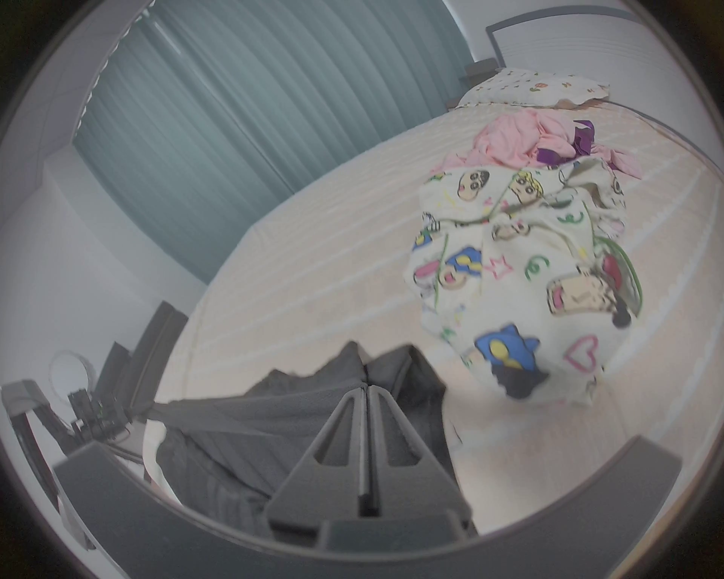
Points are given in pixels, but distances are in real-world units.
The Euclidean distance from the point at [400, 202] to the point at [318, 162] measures 124.9 centimetres.
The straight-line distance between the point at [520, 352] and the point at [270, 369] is 28.6 centimetres.
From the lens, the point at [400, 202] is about 35.9 centimetres away.
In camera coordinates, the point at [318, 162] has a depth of 126.3 centimetres.
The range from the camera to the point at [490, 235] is 15.3 centimetres.
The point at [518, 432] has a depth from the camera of 9.4 centimetres.
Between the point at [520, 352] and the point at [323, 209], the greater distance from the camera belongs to the point at [323, 209].
